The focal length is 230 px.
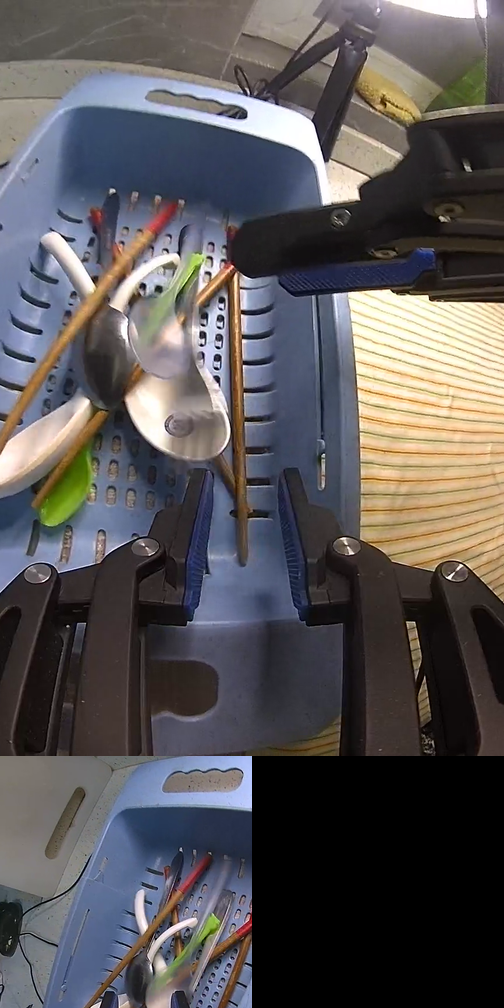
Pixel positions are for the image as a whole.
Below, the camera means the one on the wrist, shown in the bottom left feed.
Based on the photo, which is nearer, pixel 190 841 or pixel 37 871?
pixel 190 841

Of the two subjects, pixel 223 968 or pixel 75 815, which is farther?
pixel 75 815

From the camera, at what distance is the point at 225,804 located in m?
0.142

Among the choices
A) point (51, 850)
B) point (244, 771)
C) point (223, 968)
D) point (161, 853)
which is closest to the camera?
point (244, 771)

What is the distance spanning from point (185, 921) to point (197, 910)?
1.16 inches

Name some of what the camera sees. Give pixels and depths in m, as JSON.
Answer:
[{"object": "pale blue perforated plastic basket", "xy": [217, 822], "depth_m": 0.163}]

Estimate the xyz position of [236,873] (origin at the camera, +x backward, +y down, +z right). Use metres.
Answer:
(-0.193, -0.012, 0.100)

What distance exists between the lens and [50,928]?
383mm

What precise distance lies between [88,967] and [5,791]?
301mm

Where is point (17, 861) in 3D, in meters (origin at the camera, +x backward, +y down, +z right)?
(-0.351, -0.043, -0.178)

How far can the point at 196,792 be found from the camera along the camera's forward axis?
16.5 cm

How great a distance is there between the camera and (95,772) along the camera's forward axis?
1.316 ft

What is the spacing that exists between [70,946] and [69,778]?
0.302m

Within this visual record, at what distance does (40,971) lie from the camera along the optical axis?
370mm

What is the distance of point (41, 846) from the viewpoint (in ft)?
1.227

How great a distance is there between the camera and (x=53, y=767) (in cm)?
35.2

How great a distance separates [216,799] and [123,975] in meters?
0.202

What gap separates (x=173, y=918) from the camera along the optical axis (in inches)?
8.59
